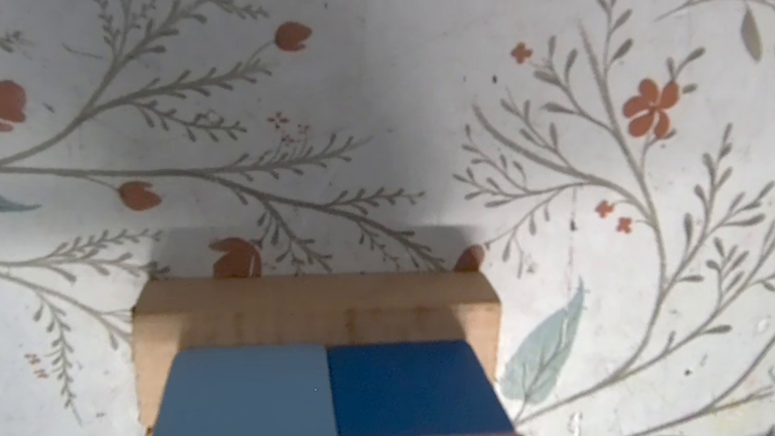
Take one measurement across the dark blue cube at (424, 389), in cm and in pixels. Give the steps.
True size ≈ 3.0 cm
Edges: (332, 395), (492, 385)
Size in the image = √((492 − 332)² + (395 − 385)²) = 160 px
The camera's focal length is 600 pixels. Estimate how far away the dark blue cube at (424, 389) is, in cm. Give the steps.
Depth = focal length × true size / size in the image = 600 × 3.0 / 160 = 11.2 cm
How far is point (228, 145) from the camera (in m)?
0.124
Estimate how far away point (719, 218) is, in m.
0.141
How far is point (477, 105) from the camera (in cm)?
12.7
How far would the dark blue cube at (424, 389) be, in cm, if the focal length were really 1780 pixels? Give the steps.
Depth = focal length × true size / size in the image = 1780 × 3.0 / 160 = 33.4 cm
